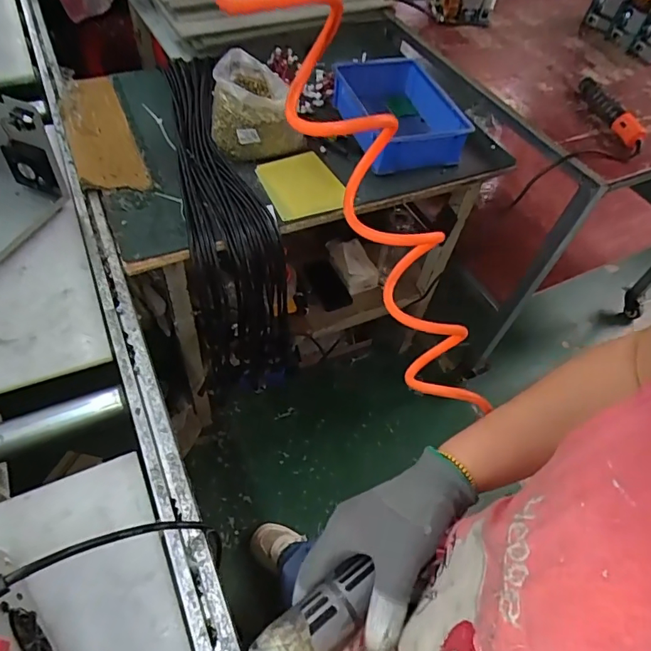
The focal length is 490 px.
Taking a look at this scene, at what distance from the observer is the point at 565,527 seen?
0.677ft

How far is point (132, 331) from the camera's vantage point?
2.299 ft

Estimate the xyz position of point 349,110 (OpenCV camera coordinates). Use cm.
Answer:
(5.1, -45.4, 103.4)

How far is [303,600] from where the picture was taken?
1.109ft

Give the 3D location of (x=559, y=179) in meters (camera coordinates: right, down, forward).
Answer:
(0.684, -0.427, 1.436)

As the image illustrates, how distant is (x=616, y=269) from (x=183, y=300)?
1618mm

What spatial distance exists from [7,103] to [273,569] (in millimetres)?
1083

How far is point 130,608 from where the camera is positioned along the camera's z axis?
19.80 inches

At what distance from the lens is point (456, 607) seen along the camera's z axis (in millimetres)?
271

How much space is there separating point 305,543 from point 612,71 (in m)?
1.371

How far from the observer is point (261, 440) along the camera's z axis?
4.582 ft

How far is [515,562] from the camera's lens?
21.9 cm

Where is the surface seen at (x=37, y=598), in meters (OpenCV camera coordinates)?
(-0.285, 0.270, 0.485)

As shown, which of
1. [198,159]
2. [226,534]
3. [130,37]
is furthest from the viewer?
[130,37]

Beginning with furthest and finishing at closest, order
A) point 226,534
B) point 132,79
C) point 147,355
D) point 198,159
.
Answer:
point 226,534
point 132,79
point 198,159
point 147,355

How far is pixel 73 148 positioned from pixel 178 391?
59.5 cm

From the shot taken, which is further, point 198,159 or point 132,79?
point 132,79

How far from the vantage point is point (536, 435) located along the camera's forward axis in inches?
14.29

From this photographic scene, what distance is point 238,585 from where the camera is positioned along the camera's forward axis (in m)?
1.153

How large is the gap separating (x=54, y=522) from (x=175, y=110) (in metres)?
0.753

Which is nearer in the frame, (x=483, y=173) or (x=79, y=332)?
(x=79, y=332)

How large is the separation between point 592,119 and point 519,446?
0.993 meters

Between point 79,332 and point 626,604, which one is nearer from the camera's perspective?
point 626,604
